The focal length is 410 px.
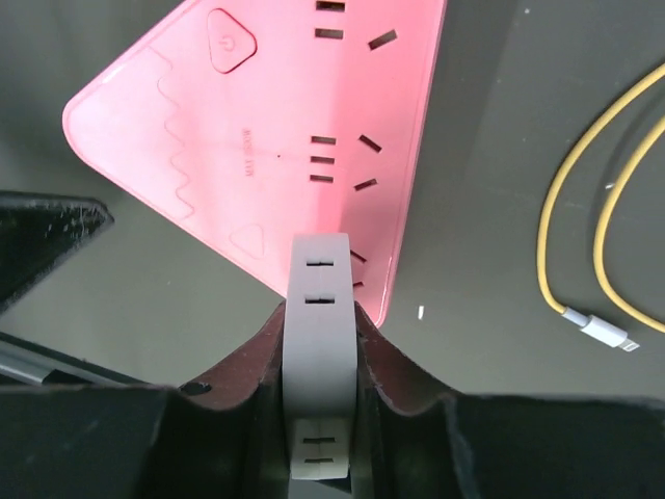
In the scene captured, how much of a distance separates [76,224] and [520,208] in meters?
0.19

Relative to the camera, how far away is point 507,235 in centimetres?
16.2

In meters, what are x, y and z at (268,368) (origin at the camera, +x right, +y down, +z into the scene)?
(-0.013, 0.024, 0.085)

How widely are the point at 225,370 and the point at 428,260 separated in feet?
0.37

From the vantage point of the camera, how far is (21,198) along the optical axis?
0.17m

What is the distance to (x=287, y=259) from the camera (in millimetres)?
149

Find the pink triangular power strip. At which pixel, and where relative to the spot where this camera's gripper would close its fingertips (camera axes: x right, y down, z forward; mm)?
(271, 113), offset (-15, -62, -27)

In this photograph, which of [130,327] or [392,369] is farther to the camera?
[130,327]

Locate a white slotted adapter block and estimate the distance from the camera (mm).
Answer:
[320, 343], 95 mm

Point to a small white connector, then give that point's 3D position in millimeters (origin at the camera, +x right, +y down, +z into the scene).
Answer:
(606, 333), at (111, 32, 163)

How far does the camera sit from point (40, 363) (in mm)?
303

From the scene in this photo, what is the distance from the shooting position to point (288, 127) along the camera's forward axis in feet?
0.41

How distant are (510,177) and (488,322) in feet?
0.22

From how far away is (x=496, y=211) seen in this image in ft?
0.52

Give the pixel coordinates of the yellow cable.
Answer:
[542, 239]

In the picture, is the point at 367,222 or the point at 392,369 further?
the point at 367,222

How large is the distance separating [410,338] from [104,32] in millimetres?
190

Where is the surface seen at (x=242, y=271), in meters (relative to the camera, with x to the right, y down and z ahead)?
(-0.045, 0.009, 0.206)

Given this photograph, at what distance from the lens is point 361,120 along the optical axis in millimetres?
121

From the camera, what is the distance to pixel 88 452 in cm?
3.1

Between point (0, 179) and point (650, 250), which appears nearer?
point (650, 250)
